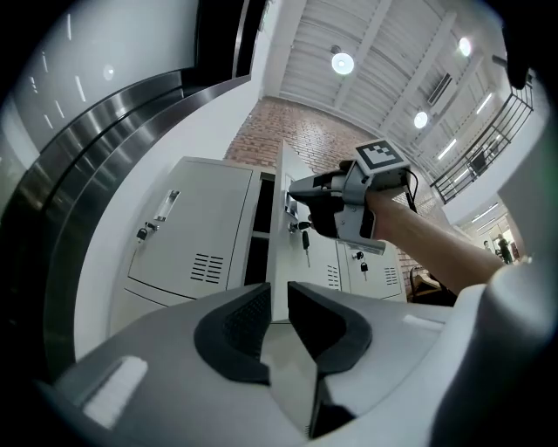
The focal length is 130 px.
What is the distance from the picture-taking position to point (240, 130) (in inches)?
52.29

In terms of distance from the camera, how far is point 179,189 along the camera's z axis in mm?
345

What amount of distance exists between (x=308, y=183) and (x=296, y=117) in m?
2.506

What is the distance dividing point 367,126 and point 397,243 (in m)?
4.648

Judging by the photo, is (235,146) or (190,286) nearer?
(190,286)

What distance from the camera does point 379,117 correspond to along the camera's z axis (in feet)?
9.330

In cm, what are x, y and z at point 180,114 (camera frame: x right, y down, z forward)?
(-36.8, -39.6, 33.4)

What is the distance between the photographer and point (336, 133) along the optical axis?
202.9cm

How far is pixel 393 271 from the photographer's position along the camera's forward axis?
0.384m

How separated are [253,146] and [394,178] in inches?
53.33

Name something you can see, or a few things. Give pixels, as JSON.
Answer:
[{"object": "key", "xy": [305, 247]}]

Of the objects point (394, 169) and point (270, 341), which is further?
point (270, 341)

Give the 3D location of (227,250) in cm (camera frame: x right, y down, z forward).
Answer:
(-12.7, 6.8, 30.1)

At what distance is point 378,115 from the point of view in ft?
9.244

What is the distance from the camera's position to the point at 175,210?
0.312 meters

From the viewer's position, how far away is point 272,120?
1.649 meters

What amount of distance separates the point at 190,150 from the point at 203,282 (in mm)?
580

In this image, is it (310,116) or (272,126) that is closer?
(272,126)
